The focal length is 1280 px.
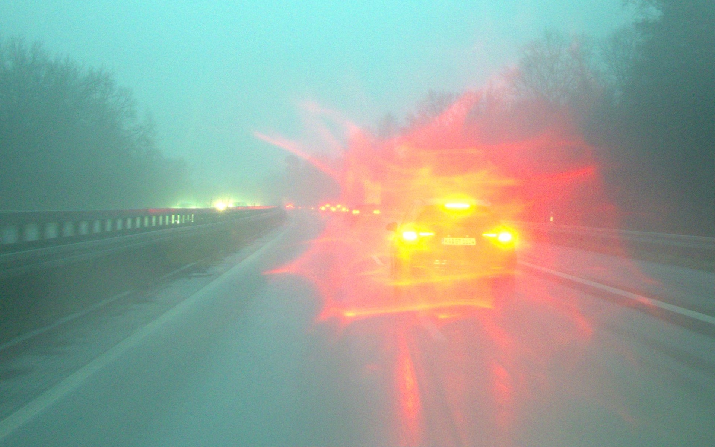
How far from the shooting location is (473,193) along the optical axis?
59.3 ft

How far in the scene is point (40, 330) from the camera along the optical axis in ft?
45.7

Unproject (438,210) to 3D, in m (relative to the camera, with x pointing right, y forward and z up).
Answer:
(1.17, 18.05, 0.12)

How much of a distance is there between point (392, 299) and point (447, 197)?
1.64 m

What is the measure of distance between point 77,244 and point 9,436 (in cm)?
1280

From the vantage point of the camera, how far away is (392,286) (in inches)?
709

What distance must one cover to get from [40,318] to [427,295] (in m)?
5.67

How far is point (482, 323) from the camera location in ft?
59.3

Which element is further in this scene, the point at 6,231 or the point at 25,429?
the point at 6,231

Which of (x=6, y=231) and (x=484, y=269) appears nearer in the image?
(x=6, y=231)

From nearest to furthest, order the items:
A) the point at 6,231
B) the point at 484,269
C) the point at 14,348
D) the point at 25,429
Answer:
1. the point at 25,429
2. the point at 14,348
3. the point at 6,231
4. the point at 484,269

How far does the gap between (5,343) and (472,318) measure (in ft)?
24.7

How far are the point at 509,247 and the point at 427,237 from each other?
117cm

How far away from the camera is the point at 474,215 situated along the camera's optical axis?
59.1 feet

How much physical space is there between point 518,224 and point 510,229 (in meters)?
0.14

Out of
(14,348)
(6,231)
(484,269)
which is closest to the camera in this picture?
(14,348)

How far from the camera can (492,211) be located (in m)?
18.0

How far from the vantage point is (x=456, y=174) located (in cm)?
1799

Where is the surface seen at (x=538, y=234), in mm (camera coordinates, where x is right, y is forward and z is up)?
(2582, 17994, -211)

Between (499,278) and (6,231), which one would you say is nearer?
(6,231)

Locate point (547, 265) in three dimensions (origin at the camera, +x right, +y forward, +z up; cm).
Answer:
(269, 1788, -65)

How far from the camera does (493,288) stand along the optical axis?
58.8ft

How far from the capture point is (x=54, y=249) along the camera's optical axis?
19.4 m
